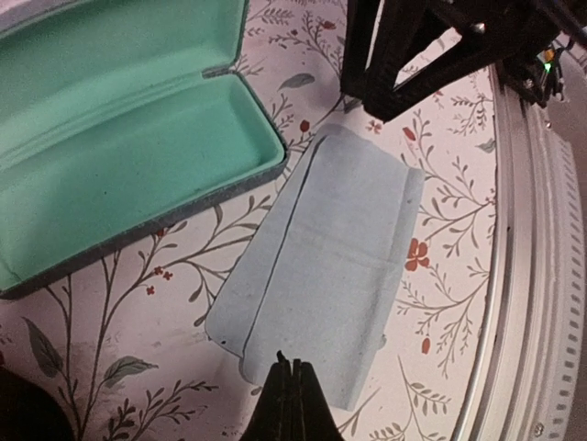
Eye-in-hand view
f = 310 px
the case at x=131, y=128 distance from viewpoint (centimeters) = 14.6
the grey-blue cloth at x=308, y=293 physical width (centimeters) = 7.4
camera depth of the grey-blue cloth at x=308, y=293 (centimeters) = 14.1
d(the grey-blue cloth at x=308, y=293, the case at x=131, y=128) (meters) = 0.123
